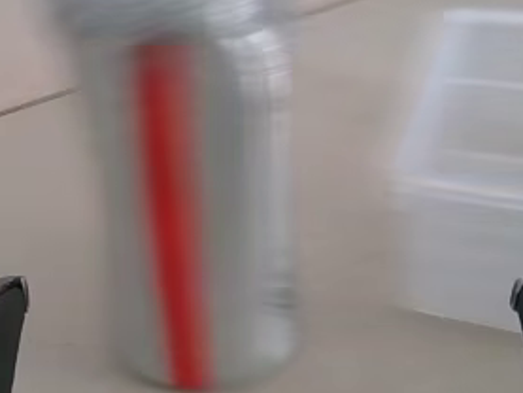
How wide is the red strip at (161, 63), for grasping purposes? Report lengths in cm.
1.0 centimeters.

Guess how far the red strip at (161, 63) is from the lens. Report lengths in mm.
136 millimeters.

